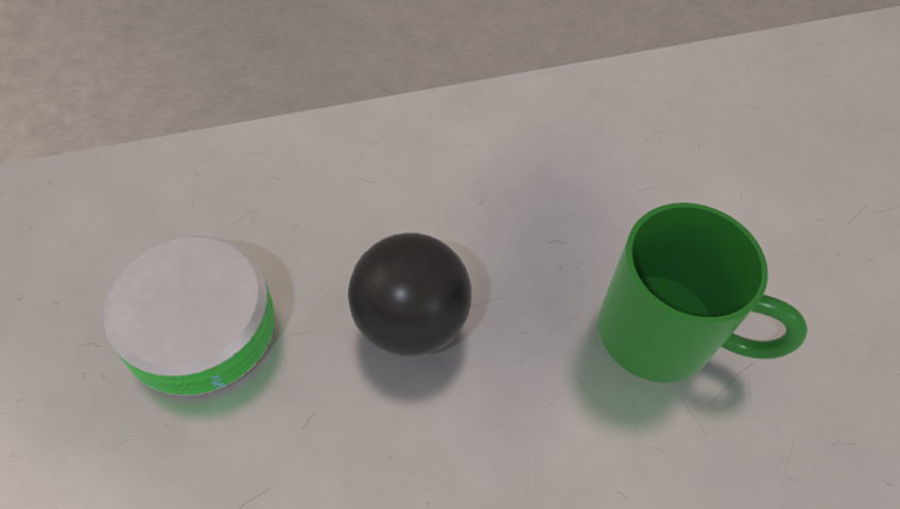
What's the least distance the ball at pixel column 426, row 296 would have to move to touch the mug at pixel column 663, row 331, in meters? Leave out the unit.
0.075
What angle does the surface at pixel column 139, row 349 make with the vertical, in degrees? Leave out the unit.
90
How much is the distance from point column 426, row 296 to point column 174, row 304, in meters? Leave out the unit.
0.135
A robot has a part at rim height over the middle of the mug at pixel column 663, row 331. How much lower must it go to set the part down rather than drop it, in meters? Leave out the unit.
0.069
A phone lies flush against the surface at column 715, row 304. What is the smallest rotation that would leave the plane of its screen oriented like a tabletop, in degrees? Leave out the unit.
89
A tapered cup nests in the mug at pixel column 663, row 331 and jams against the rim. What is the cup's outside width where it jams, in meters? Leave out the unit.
0.064
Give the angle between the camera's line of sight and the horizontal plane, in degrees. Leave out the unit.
58
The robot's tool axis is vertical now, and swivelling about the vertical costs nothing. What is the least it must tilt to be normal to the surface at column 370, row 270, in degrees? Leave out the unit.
37
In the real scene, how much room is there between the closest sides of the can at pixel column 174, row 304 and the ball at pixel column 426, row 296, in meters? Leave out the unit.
0.044
